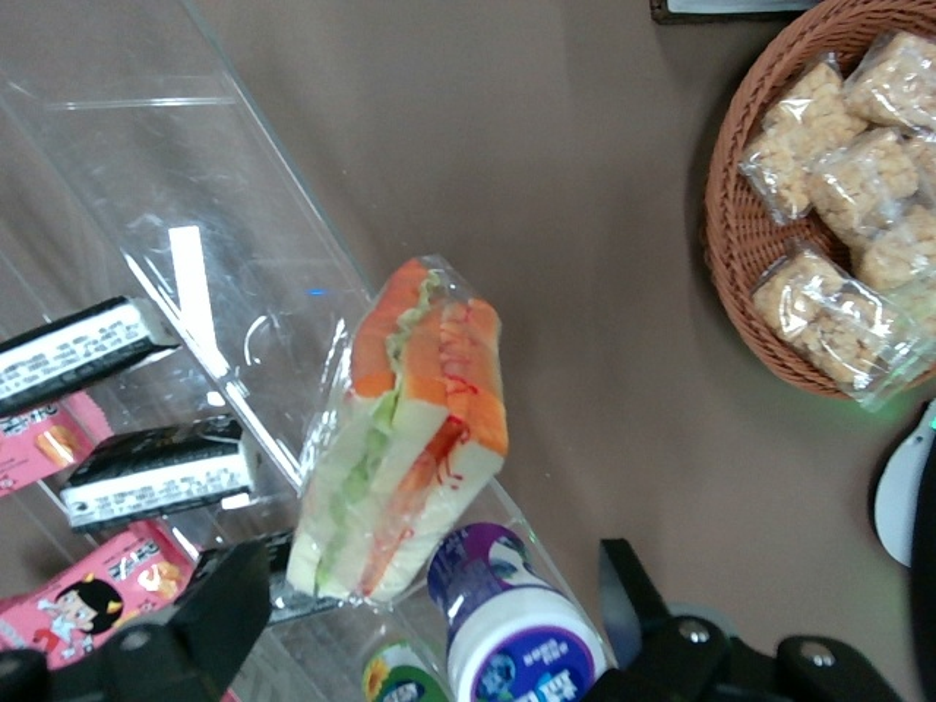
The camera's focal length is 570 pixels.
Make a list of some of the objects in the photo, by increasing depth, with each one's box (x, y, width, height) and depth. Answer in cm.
wrapped sandwich: [287, 257, 220, 344], 14.8 cm
purple white plastic bottle: [429, 524, 178, 178], 18.9 cm
black white snack package: [0, 297, 178, 120], 22.7 cm
black white snack package: [61, 415, 198, 116], 24.0 cm
pink snack package: [0, 392, 111, 105], 29.8 cm
pink snack package: [0, 521, 193, 149], 31.9 cm
brown wicker basket: [703, 0, 233, 398], 43.3 cm

